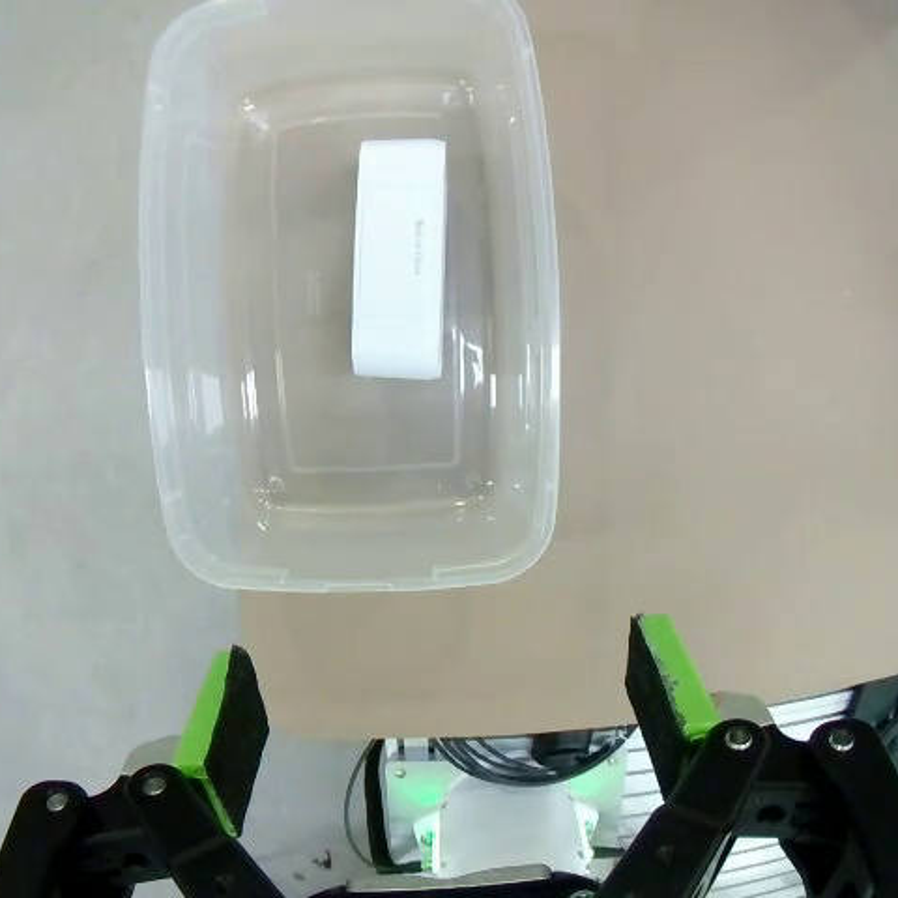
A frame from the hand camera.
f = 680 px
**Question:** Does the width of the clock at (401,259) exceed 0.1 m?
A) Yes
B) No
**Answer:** B

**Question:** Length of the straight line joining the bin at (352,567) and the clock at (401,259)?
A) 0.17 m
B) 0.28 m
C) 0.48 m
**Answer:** A

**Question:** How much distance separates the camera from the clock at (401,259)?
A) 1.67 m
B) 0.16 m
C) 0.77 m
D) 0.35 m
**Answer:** D

